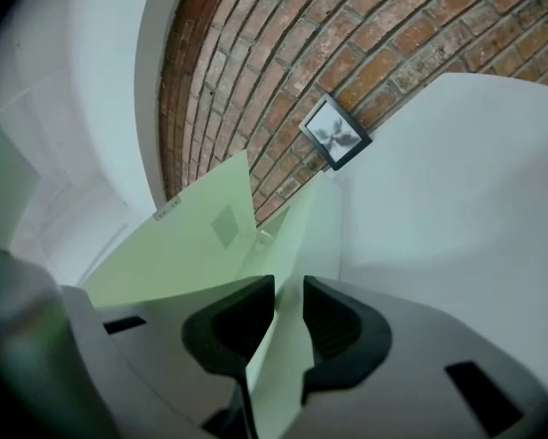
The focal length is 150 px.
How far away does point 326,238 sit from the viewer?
15.3 centimetres

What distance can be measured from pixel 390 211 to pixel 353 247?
5.7 cm

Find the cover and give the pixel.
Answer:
(186, 231)

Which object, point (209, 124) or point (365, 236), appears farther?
point (209, 124)

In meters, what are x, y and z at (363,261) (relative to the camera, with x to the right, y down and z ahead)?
(0.085, 0.043, 0.129)

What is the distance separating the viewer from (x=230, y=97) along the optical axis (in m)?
0.358

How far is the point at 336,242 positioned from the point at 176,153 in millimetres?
834

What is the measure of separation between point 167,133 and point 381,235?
34.40 inches

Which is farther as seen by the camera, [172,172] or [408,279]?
[172,172]

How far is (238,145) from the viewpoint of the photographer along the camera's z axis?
1.567 ft

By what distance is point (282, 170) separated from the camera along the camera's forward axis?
0.477 m

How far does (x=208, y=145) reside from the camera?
0.534 metres

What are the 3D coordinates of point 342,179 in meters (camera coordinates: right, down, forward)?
(0.137, -0.081, 0.277)

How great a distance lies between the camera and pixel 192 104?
42.1 cm

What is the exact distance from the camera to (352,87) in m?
0.225

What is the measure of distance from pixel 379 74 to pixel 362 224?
32.0 centimetres

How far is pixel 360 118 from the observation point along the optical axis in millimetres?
266

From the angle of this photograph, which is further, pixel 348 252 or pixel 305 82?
pixel 305 82
